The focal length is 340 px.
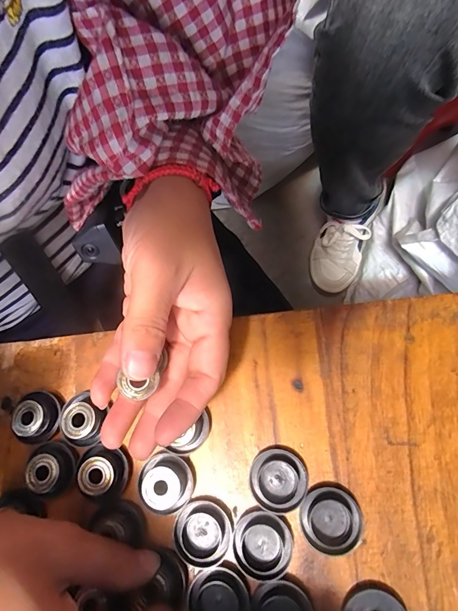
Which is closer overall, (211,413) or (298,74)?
(211,413)

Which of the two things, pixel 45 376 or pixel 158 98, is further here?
pixel 45 376

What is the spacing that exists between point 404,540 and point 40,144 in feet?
1.022

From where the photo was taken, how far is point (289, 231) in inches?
32.38

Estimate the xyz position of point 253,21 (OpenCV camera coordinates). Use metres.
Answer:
(0.015, -0.171, 0.206)

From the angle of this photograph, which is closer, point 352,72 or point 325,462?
point 325,462

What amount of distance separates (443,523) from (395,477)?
0.032 m

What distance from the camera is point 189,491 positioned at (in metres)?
0.202

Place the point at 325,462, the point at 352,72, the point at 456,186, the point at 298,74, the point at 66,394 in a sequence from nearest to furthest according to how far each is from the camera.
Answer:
1. the point at 325,462
2. the point at 66,394
3. the point at 352,72
4. the point at 298,74
5. the point at 456,186

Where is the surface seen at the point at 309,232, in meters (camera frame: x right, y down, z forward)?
(0.186, -0.168, 0.791)

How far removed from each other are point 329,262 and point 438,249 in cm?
22.2

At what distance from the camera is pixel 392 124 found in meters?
0.319

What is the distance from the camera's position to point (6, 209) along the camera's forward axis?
217mm

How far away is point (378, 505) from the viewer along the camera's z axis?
19.1 cm

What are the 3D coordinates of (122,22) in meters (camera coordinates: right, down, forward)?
(-0.053, -0.142, 0.172)

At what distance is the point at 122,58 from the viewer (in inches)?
6.70

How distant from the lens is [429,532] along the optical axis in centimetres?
18.5

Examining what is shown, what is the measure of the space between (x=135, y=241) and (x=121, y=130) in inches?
2.35

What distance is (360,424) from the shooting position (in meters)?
0.202

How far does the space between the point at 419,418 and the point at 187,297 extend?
151 mm

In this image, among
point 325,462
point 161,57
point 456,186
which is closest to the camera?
point 161,57

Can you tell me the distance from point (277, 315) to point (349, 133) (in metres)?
0.232

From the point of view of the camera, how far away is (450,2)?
22.9cm
